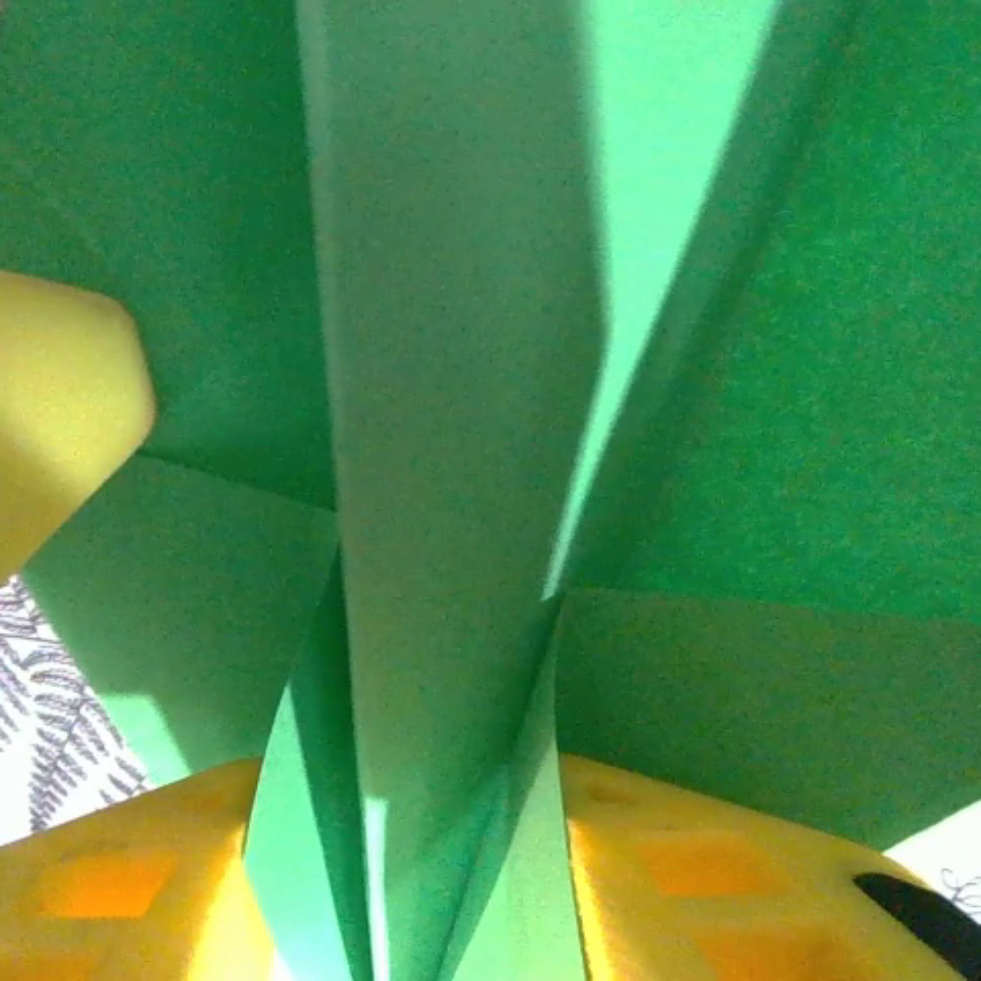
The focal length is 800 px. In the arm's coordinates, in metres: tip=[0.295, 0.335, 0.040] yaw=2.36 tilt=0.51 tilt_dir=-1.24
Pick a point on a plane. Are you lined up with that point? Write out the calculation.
Plane: pixel (450, 407)
Going straight down, the gripper lands at: (404, 794)
Offset right in the image ≈ 0.009 m
Offset up in the image ≈ 0.047 m
Image right, in the arm's axes = (cos(yaw), sin(yaw)) = (cos(2.36), sin(2.36)) = (-0.710, 0.704)
Image up, in the arm's axes = (-sin(yaw), cos(yaw)) = (-0.704, -0.710)
Move = offset right * image right + offset up * image up = 0.009 * (-0.710, 0.704) + 0.047 * (-0.704, -0.710) = (-0.039, -0.027) m
Target = tip + move = (0.295, 0.335) + (-0.039, -0.027) = (0.256, 0.308) m
Distance to move = sqrt((-0.039)^2 + (-0.027)^2) = 0.047 m
Lined up (within 0.02 m)? 0.047 >= 0.02, so no
